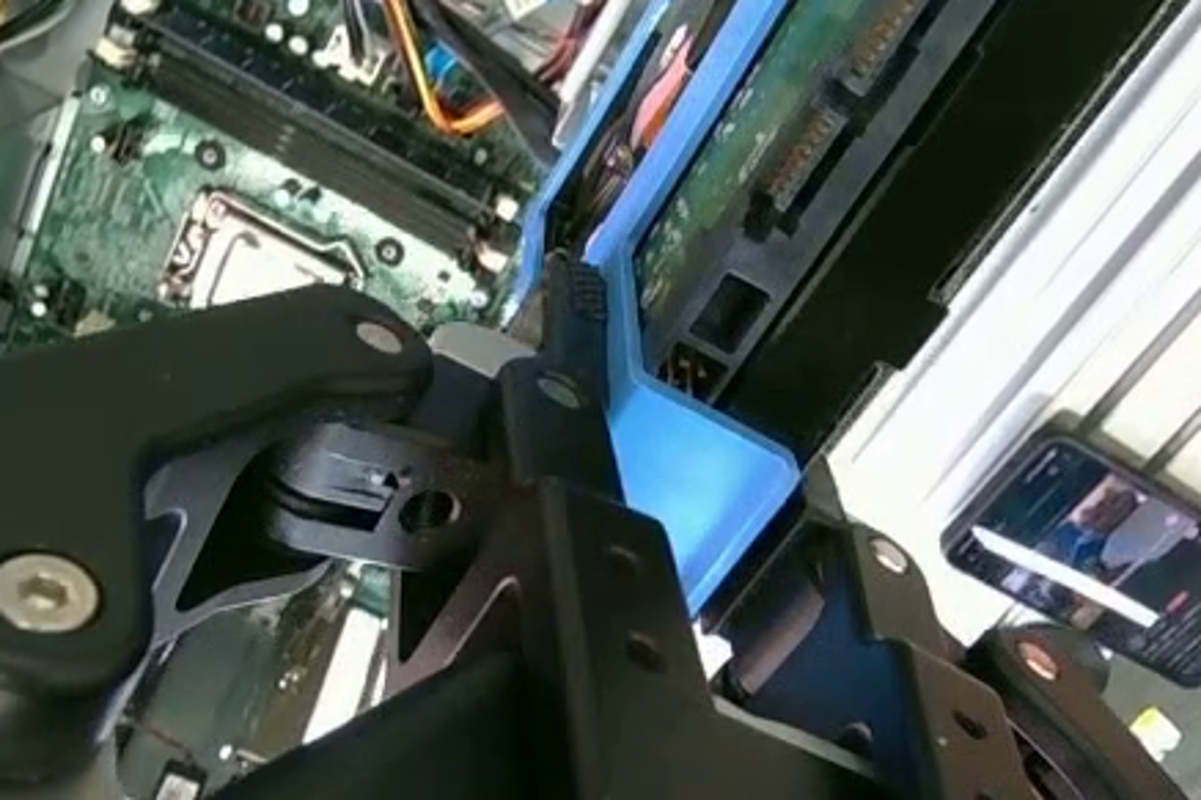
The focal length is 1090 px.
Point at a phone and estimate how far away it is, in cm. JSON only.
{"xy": [1078, 537], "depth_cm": 48.3}
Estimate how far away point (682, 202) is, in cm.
15.0
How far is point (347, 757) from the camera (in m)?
0.07
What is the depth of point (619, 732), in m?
0.07
